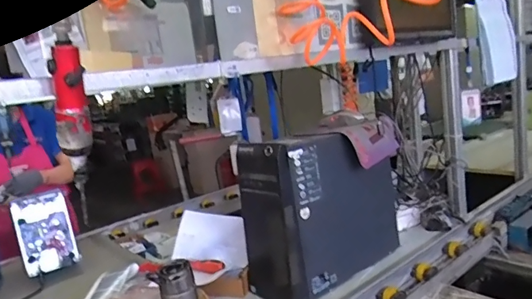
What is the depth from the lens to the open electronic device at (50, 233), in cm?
135.8
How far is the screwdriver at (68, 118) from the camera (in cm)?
55.7
